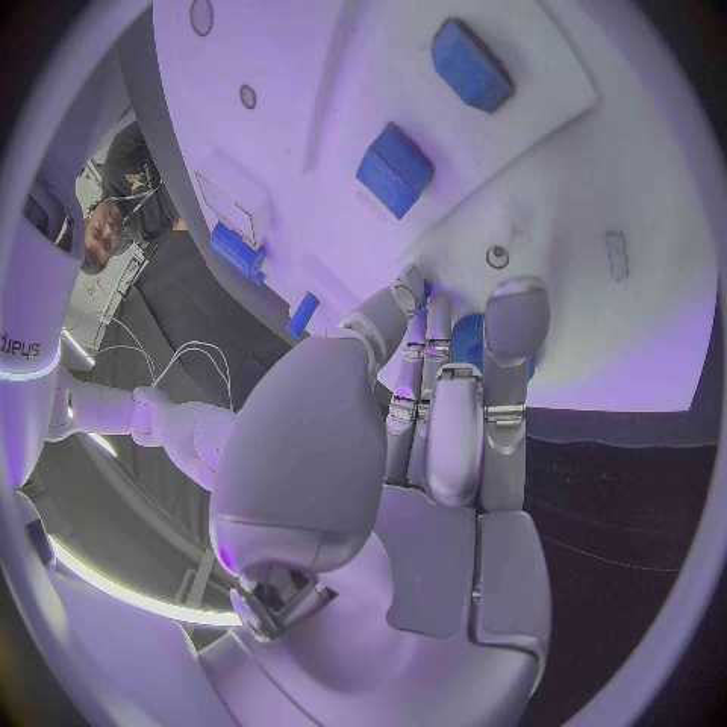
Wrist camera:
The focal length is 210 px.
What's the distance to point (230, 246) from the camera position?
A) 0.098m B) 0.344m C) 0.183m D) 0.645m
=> C
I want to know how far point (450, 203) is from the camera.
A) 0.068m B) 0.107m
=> A
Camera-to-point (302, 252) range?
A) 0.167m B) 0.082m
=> A
